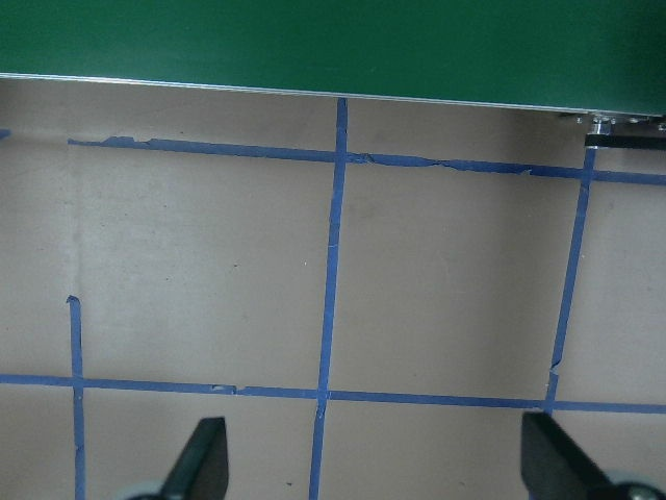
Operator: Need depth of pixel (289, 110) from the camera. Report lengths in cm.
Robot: Maybe 44.5 centimeters.
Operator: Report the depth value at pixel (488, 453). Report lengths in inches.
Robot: Pixel (488, 453) sits about 20.4 inches away.
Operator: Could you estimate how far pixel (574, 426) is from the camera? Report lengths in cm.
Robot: That's 51.5 centimeters.
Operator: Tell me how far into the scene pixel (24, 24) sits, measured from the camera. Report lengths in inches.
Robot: 14.1 inches or so.
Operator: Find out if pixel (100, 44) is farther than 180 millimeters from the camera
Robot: Yes
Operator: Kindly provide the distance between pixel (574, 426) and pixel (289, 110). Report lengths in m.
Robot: Straight line: 0.440 meters.
